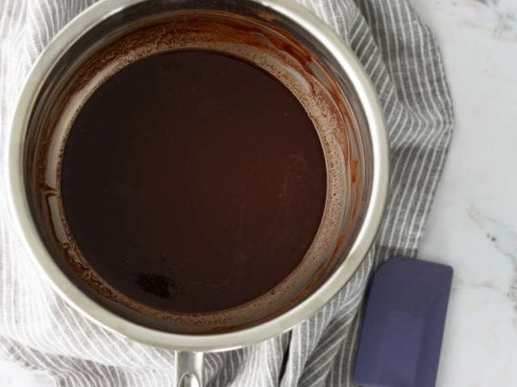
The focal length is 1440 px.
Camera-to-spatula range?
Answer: 0.809 m.
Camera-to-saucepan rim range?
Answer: 0.718 m.
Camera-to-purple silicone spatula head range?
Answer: 0.813 m.
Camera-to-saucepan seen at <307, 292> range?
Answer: 0.717 m.
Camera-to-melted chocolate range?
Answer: 0.726 m.
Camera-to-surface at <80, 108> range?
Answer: 0.740 m.
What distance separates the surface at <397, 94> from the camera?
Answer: 0.810 m.
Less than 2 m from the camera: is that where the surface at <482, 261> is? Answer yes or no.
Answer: Yes.
